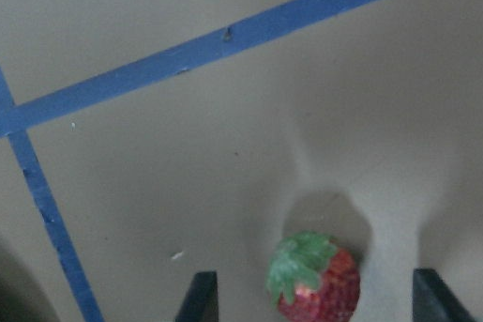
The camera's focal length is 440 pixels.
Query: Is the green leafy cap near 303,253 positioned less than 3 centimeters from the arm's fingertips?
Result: Yes.
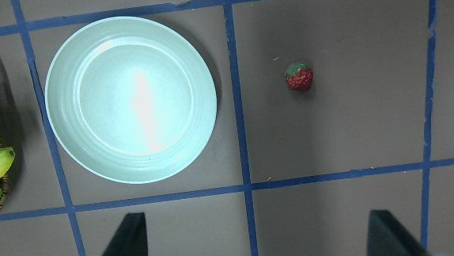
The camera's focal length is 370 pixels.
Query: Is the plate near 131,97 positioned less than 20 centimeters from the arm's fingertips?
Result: No.
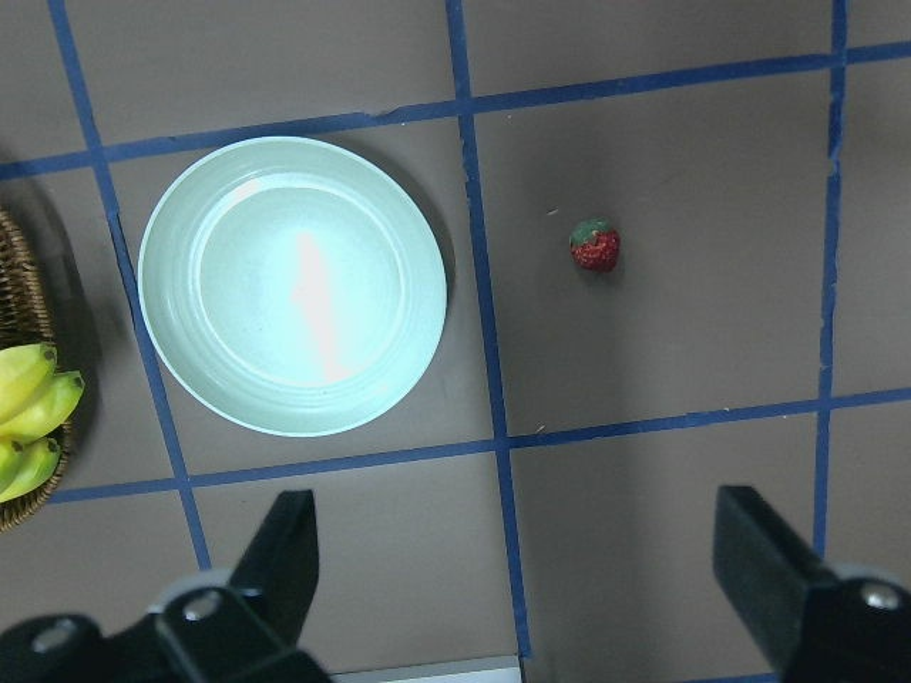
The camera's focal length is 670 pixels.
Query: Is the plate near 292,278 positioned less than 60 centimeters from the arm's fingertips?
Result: Yes.
